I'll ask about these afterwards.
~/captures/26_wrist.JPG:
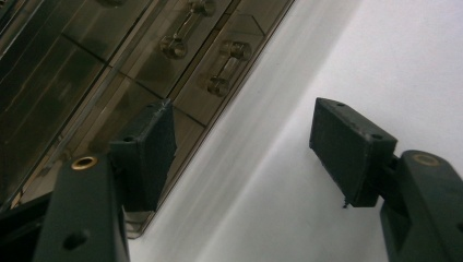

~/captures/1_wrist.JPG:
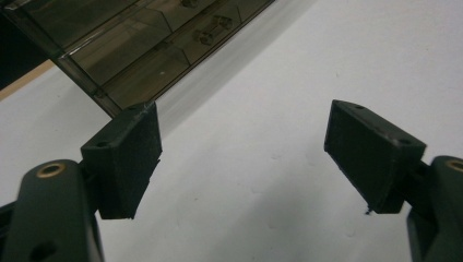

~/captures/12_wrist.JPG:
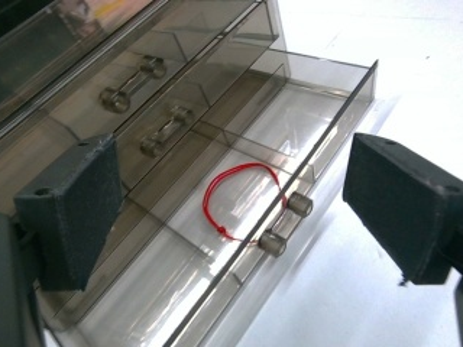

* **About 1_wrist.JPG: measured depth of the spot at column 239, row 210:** 5 inches
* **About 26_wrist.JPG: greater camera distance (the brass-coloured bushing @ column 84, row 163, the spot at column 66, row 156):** the spot at column 66, row 156
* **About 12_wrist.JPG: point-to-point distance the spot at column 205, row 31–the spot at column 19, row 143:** 4 inches
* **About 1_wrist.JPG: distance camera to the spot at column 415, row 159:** 3 inches
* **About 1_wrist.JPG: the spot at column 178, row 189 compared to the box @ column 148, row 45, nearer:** the spot at column 178, row 189
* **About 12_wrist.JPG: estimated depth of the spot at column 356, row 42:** 10 inches
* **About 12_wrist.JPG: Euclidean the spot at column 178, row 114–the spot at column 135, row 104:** 1 inch
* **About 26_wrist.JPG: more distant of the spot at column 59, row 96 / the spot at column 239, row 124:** the spot at column 239, row 124
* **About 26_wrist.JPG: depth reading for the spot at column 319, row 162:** 4 inches
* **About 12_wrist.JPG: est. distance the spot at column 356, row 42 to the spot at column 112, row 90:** 8 inches
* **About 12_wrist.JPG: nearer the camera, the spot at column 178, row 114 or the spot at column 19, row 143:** the spot at column 19, row 143
